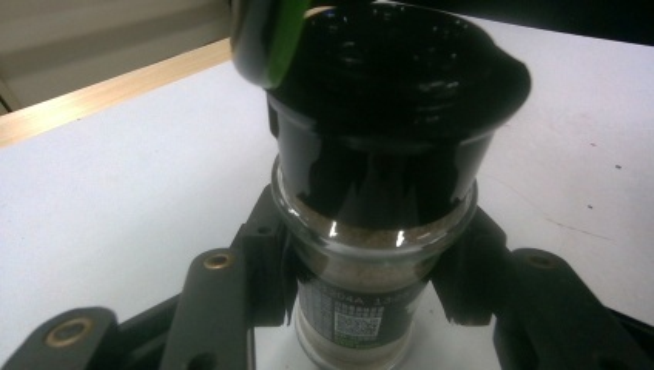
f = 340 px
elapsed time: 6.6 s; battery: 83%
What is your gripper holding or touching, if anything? A clear jar with a black cap
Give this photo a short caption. Black-capped spice jar between gripper fingers
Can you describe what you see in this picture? A clear jar with a black cap and a dark label stands between two black gripper fingers over a white surface with a wooden edge, and a dark object with a green edge shows at the top.
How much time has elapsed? 6.6 seconds have elapsed.
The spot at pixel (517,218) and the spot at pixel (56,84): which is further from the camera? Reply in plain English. The spot at pixel (56,84) lies farther out.
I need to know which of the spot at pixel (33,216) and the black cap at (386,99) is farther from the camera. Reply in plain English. I'd go with the spot at pixel (33,216).
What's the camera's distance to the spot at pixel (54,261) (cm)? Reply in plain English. The depth is 15 cm.
